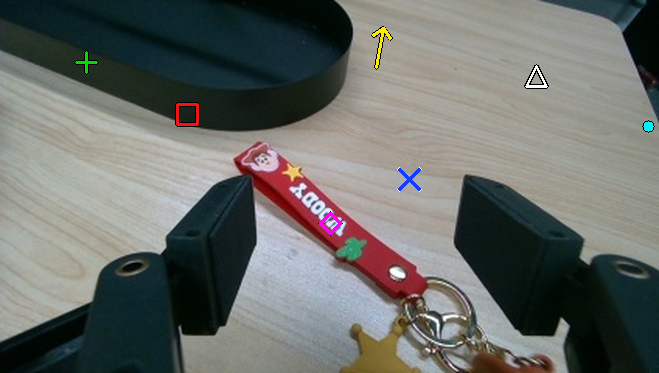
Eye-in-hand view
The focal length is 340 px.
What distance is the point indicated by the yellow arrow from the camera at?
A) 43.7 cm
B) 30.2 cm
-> B
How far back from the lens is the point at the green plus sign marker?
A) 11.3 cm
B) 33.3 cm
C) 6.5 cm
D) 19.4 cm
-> D
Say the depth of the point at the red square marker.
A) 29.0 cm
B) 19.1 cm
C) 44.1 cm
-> B
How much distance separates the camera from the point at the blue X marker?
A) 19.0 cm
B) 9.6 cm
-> A
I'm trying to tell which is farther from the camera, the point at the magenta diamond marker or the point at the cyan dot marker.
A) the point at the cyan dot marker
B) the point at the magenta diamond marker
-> A
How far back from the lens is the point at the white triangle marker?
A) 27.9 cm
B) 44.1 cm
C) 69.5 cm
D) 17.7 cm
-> A
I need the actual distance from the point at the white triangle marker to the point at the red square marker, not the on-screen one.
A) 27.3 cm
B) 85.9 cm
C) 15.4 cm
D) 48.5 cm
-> A
